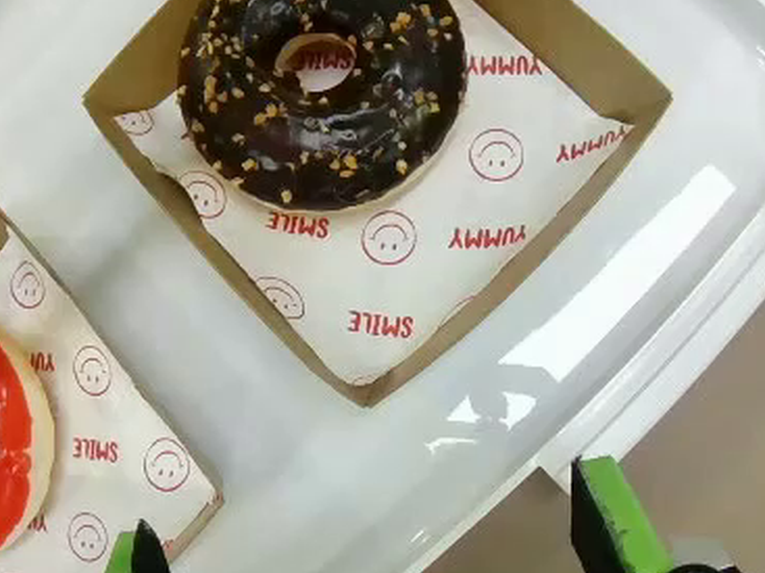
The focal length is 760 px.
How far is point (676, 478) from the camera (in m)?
0.216
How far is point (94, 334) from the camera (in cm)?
25.8
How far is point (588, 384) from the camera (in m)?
0.216
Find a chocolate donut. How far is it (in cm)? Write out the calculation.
Position in the image: (334, 146)
Edge pixels: (180, 72), (463, 72)
Size in the image = 463 − 180 = 283 px
Real size ≈ 8.9 cm
Distance from the camera = focal length × real size ÷ size in the image = 760 × 8.9 ÷ 283 = 23.9 cm
